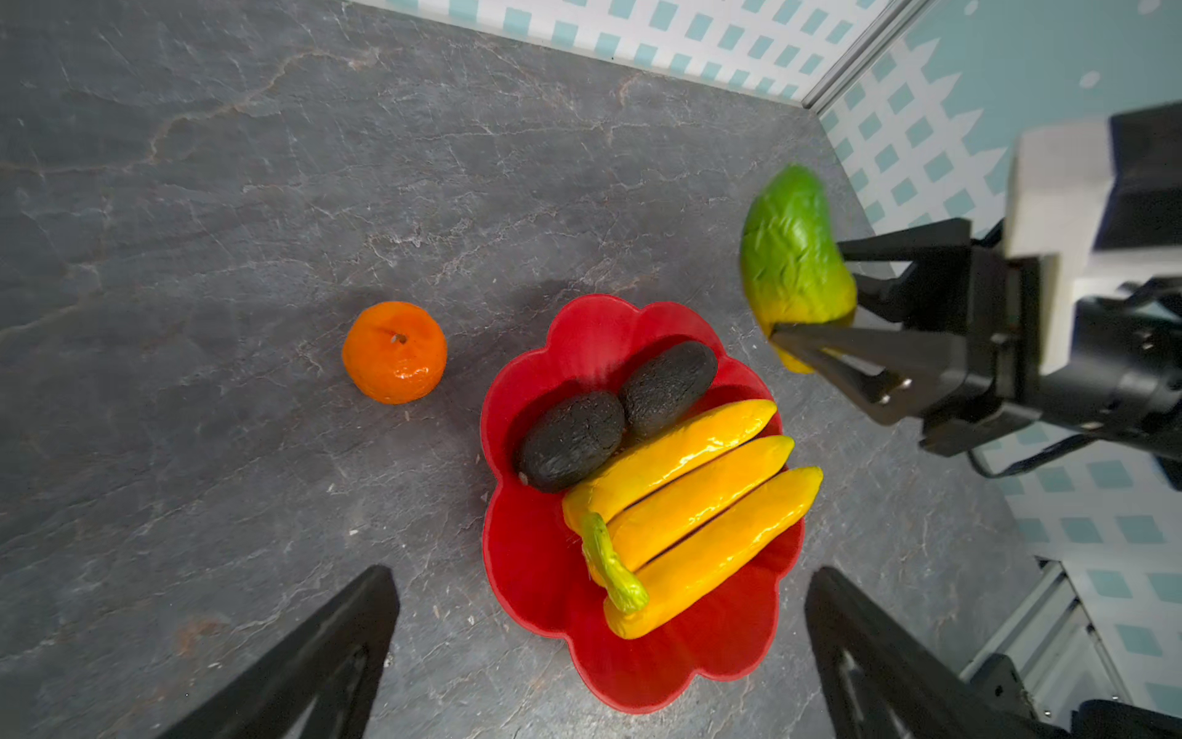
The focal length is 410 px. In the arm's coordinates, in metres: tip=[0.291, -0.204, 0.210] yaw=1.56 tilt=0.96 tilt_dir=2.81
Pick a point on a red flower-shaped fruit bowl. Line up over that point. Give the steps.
Red flower-shaped fruit bowl: at (716, 642)
Going straight down, the gripper lands at: (459, 576)
Error right in the picture: about 0.162 m
Error up in the picture: about -0.039 m
Picture right, in the arm's axes = (cos(yaw), sin(yaw)) = (cos(1.56), sin(1.56)) = (0.011, 1.000)
Picture up, in the arm's axes = (-sin(yaw), cos(yaw)) = (-1.000, 0.011)
Move = error right * picture right + error up * picture up = 0.162 * (0.011, 1.000) + (-0.039) * (-1.000, 0.011) = (0.041, 0.162) m
New position = tip + move = (0.291, -0.204) + (0.041, 0.162) = (0.332, -0.042) m
Distance to move = sqrt(0.041^2 + 0.162^2) = 0.167 m
Already lined up (within 0.02 m)? 0.167 >= 0.02, so no
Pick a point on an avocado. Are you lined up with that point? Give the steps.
Avocado: at (572, 440)
Going straight down, the gripper lands at: (459, 576)
Error right in the picture: about 0.053 m
Error up in the picture: about 0.075 m
Picture right, in the arm's axes = (cos(yaw), sin(yaw)) = (cos(1.56), sin(1.56)) = (0.011, 1.000)
Picture up, in the arm's axes = (-sin(yaw), cos(yaw)) = (-1.000, 0.011)
Move = error right * picture right + error up * picture up = 0.053 * (0.011, 1.000) + 0.075 * (-1.000, 0.011) = (-0.074, 0.054) m
New position = tip + move = (0.291, -0.204) + (-0.074, 0.054) = (0.217, -0.150) m
Distance to move = sqrt((-0.074)^2 + 0.054^2) = 0.092 m
Lined up (within 0.02 m)? 0.092 >= 0.02, so no
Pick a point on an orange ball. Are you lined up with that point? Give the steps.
Orange ball: at (396, 345)
Going straight down, the gripper lands at: (459, 576)
Error right in the picture: about -0.059 m
Error up in the picture: about 0.120 m
Picture right, in the arm's axes = (cos(yaw), sin(yaw)) = (cos(1.56), sin(1.56)) = (0.011, 1.000)
Picture up, in the arm's axes = (-sin(yaw), cos(yaw)) = (-1.000, 0.011)
Move = error right * picture right + error up * picture up = -0.059 * (0.011, 1.000) + 0.120 * (-1.000, 0.011) = (-0.121, -0.058) m
New position = tip + move = (0.291, -0.204) + (-0.121, -0.058) = (0.170, -0.262) m
Distance to move = sqrt((-0.121)^2 + (-0.058)^2) = 0.134 m
Lined up (within 0.02 m)? 0.134 >= 0.02, so no
